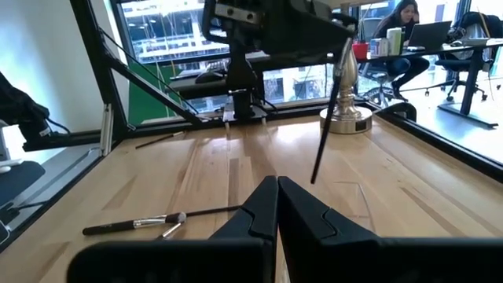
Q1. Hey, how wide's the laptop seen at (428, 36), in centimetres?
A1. I'd estimate 24.3 centimetres.

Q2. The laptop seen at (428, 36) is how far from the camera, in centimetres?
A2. I'd estimate 254.0 centimetres.

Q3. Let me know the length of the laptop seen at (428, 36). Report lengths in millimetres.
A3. 348 millimetres end to end.

